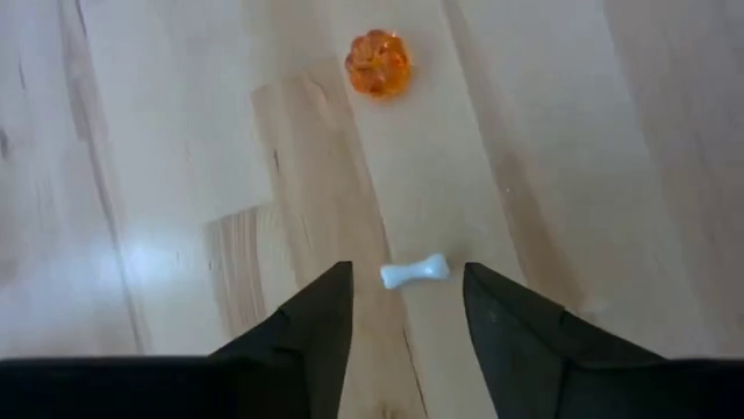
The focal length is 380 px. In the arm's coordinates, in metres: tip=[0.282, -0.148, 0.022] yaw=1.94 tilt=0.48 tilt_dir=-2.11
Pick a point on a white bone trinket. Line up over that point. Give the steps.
White bone trinket: pixel (415, 270)
Where the gripper would land: (428, 267)
Error right in the image ≈ -0.005 m
Error up in the image ≈ -0.001 m
Image right, in the arm's axes = (cos(yaw), sin(yaw)) = (cos(1.94), sin(1.94)) = (-0.361, 0.933)
Image up, in the arm's axes = (-sin(yaw), cos(yaw)) = (-0.933, -0.361)
Move = error right · image right + error up · image up = -0.005 · (-0.361, 0.933) + (-0.001) · (-0.933, -0.361) = (0.003, -0.004) m
Target = tip + move = (0.282, -0.148) + (0.003, -0.004) = (0.285, -0.152) m
Length of the move = √(0.003² + (-0.004)²) = 0.005 m
Lined up before the move (within 0.02 m)? 0.005 < 0.02, so yes
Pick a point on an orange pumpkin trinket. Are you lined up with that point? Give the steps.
Orange pumpkin trinket: pixel (378, 63)
Where the gripper would land: (428, 267)
Error right in the image ≈ -0.015 m
Error up in the image ≈ 0.072 m
Image right, in the arm's axes = (cos(yaw), sin(yaw)) = (cos(1.94), sin(1.94)) = (-0.361, 0.933)
Image up, in the arm's axes = (-sin(yaw), cos(yaw)) = (-0.933, -0.361)
Move = error right · image right + error up · image up = -0.015 · (-0.361, 0.933) + 0.072 · (-0.933, -0.361) = (-0.062, -0.040) m
Target = tip + move = (0.282, -0.148) + (-0.062, -0.040) = (0.220, -0.188) m
Length of the move = √((-0.062)² + (-0.040)²) = 0.074 m
Lined up (within 0.02 m)? 0.074 ≥ 0.02, so no
